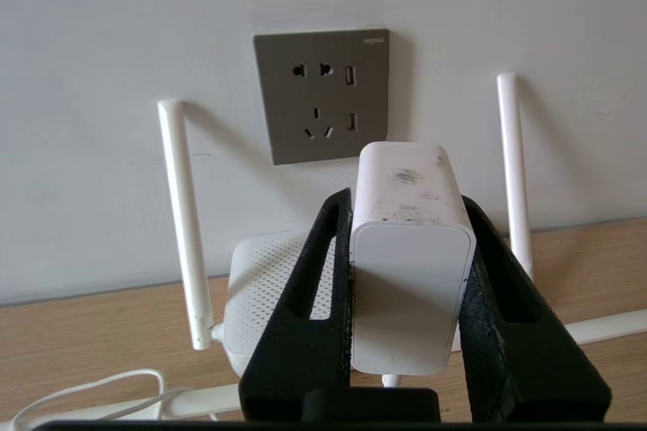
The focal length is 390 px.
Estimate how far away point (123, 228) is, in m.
0.301
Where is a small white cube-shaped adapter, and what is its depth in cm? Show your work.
Location: (412, 238)
Edge pixels: (351, 256), (471, 261)
Span in pixels = sqrt((471 - 351)^2 + (261 - 256)^2) = 120 px
Actual span ≈ 2.9 cm
Depth = focal length * actual span / span in pixels = 390 * 2.9 / 120 = 9.4 cm
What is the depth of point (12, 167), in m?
0.260
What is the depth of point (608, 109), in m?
0.346
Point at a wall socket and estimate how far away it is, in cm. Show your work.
Location: (322, 67)
Edge pixels: (321, 32), (327, 158)
Span in pixels = sqrt((327 - 321)^2 + (158 - 32)^2) = 126 px
Actual span ≈ 8.7 cm
Depth = focal length * actual span / span in pixels = 390 * 8.7 / 126 = 26.9 cm
